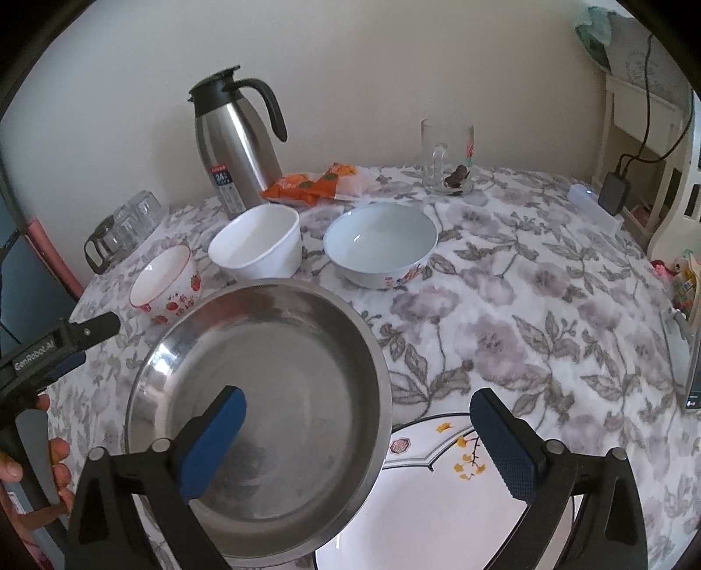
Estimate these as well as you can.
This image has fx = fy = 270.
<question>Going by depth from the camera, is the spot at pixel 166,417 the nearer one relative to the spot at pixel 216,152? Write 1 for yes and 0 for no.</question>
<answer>1</answer>
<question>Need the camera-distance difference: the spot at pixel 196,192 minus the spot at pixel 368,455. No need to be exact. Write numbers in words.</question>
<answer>four hundred thirty-one millimetres</answer>
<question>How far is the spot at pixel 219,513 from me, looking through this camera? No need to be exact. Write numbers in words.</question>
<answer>one hundred thirty-nine millimetres</answer>
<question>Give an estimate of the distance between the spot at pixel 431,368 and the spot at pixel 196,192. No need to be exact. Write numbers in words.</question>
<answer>six hundred ninety-three millimetres</answer>
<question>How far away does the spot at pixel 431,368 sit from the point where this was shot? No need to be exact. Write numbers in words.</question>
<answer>two hundred twenty millimetres</answer>
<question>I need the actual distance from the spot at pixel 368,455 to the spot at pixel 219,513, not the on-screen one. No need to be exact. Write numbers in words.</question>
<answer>one hundred thirty-one millimetres</answer>
